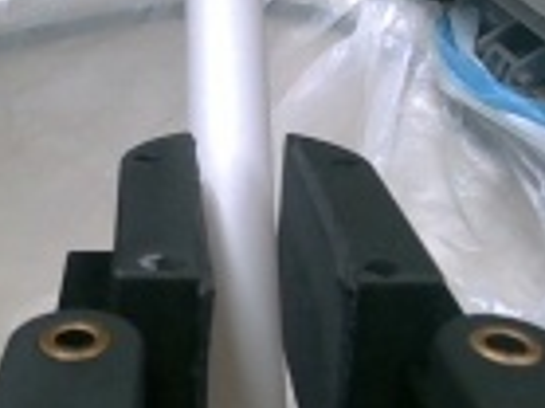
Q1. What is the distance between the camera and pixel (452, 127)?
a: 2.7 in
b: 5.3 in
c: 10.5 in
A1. c: 10.5 in

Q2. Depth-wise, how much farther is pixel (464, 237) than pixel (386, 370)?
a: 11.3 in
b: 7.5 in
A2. b: 7.5 in

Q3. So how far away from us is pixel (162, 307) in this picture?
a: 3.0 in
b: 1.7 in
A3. a: 3.0 in

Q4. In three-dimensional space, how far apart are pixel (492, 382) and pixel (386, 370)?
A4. 0.5 in

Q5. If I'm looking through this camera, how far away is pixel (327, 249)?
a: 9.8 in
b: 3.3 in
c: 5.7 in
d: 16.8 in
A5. b: 3.3 in

